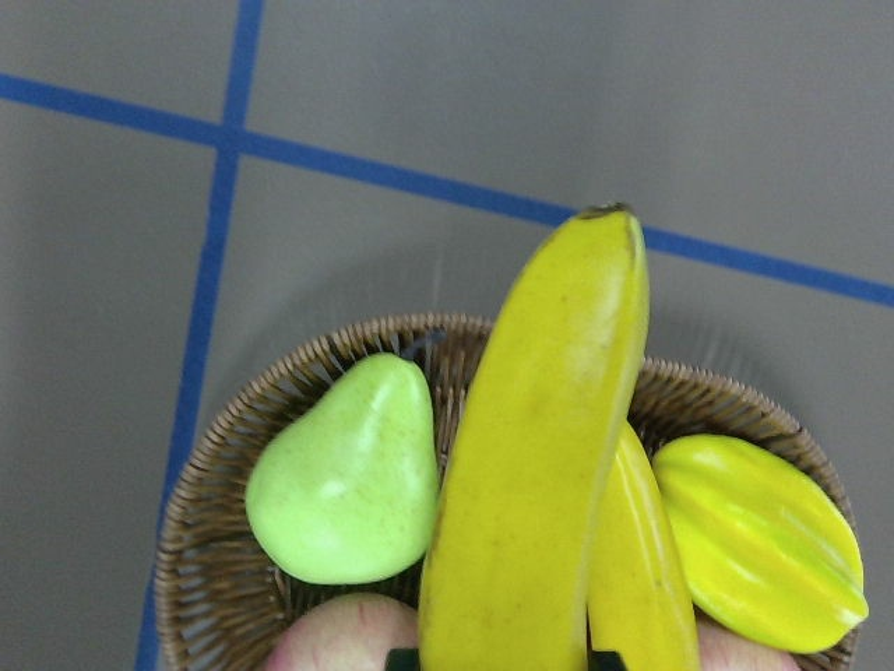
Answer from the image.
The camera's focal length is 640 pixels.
> For someone being photographed and looking back at this camera, is the wicker basket located at column 225, row 604 on their right or left?
right
> If I put my fingers on the left side of the pear located at column 342, row 482, from the camera's view, are they between the pear located at column 342, row 482 and the banana located at column 507, row 559?
no
> Shifting the banana located at column 507, row 559 which way, right or left in the camera view, would widen the horizontal gap between it and the pear located at column 342, row 482?
right
> If the gripper traveled in a straight line from the camera to each object, which trip would be shorter, the pear located at column 342, row 482 or the banana located at column 507, row 559?
the banana
